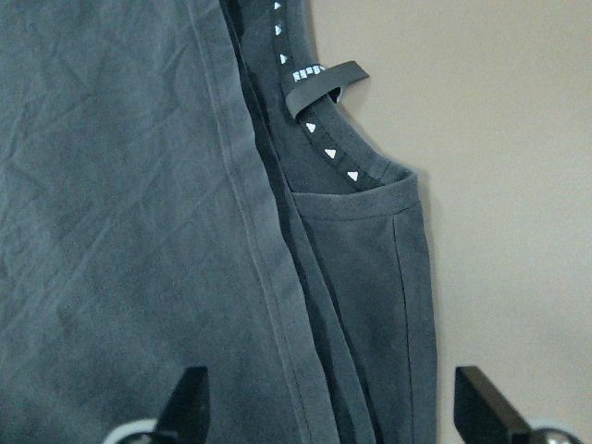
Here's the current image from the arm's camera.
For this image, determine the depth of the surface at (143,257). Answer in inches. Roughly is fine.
Somewhere near 11 in.
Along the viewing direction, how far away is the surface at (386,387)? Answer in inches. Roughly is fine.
9 in.
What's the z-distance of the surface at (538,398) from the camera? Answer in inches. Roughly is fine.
Looks like 8 in.
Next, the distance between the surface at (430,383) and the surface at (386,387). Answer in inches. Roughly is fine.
Best guess: 1 in.
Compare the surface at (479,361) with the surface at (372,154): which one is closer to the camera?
The surface at (479,361) is closest.
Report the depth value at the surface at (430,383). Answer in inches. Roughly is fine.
Its depth is about 9 in.
